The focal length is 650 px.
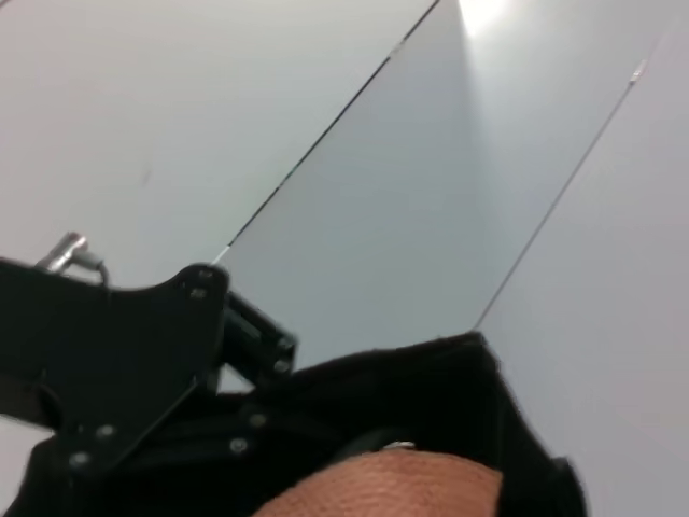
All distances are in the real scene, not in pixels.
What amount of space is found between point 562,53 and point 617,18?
7.8 centimetres

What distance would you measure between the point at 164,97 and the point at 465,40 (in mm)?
427

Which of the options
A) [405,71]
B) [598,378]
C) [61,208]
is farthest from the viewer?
[405,71]

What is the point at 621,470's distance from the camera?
0.505m

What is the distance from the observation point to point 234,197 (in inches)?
35.27

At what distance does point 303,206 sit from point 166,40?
0.256 meters

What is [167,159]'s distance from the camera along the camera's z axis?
816 mm

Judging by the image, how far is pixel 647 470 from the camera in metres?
0.498

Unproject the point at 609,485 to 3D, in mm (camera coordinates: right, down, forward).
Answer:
(196, 171, 501)

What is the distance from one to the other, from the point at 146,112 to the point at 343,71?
11.79 inches

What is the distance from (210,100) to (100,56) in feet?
0.472

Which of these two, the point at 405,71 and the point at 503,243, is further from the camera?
the point at 405,71

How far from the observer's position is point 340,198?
83.6 cm

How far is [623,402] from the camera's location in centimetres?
53.7

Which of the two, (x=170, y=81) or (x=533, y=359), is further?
(x=170, y=81)

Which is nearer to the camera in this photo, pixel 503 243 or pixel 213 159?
pixel 503 243

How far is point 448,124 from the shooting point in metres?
0.838

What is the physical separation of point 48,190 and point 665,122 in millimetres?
672

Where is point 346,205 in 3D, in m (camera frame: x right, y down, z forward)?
(-0.007, -0.070, 0.825)

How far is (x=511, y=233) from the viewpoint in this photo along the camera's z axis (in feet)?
2.272

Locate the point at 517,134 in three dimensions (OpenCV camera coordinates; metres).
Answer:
(0.197, -0.150, 0.779)

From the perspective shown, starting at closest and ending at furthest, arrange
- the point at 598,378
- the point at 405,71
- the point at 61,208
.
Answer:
the point at 598,378 → the point at 61,208 → the point at 405,71

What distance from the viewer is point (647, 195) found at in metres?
0.652
